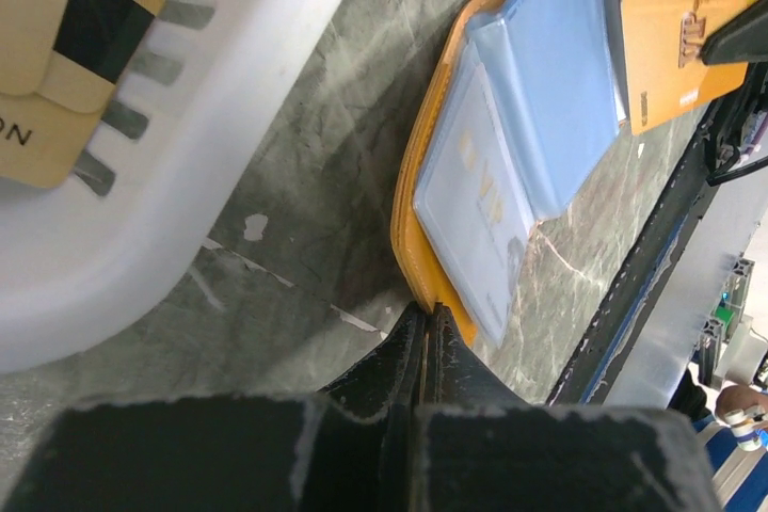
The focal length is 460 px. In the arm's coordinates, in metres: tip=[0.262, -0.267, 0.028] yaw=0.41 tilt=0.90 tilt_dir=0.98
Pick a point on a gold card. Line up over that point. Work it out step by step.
Gold card: pixel (24, 63)
Spot straight below the gripper: (392, 291)
Offset right in the image ≈ -0.080 m
Offset up in the image ≈ 0.076 m
Image right, in the arm's axes = (cos(yaw), sin(yaw)) = (cos(0.41), sin(0.41)) = (0.917, 0.399)
Image up, in the arm's axes = (-sin(yaw), cos(yaw)) = (-0.399, 0.917)
Move = offset right × image right + offset up × image up = -0.080 × (0.917, 0.399) + 0.076 × (-0.399, 0.917) = (-0.104, 0.038) m
Goal = tip + move = (0.262, -0.267) + (-0.104, 0.038) = (0.158, -0.229) m
Distance to move = √((-0.104)² + 0.038²) = 0.111 m
Already lined up (within 0.02 m)? 0.111 ≥ 0.02, so no
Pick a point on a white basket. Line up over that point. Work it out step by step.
White basket: pixel (95, 251)
Spot straight below the gripper: (392, 291)
Offset right in the image ≈ -0.082 m
Offset up in the image ≈ 0.055 m
Image right, in the arm's axes = (cos(yaw), sin(yaw)) = (cos(0.41), sin(0.41)) = (0.917, 0.399)
Image up, in the arm's axes = (-sin(yaw), cos(yaw)) = (-0.399, 0.917)
Move = offset right × image right + offset up × image up = -0.082 × (0.917, 0.399) + 0.055 × (-0.399, 0.917) = (-0.097, 0.018) m
Goal = tip + move = (0.262, -0.267) + (-0.097, 0.018) = (0.165, -0.249) m
Distance to move = √((-0.097)² + 0.018²) = 0.099 m
Already lined up (within 0.02 m)? 0.099 ≥ 0.02, so no
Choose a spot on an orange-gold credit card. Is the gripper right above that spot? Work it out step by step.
Orange-gold credit card: pixel (667, 26)
Spot straight below the gripper: (392, 291)
Offset right in the image ≈ 0.111 m
Offset up in the image ≈ 0.086 m
Image right, in the arm's axes = (cos(yaw), sin(yaw)) = (cos(0.41), sin(0.41)) = (0.917, 0.399)
Image up, in the arm's axes = (-sin(yaw), cos(yaw)) = (-0.399, 0.917)
Move = offset right × image right + offset up × image up = 0.111 × (0.917, 0.399) + 0.086 × (-0.399, 0.917) = (0.067, 0.123) m
Goal = tip + move = (0.262, -0.267) + (0.067, 0.123) = (0.329, -0.144) m
Distance to move = √(0.067² + 0.123²) = 0.140 m
Lined up (within 0.02 m)? 0.140 ≥ 0.02, so no
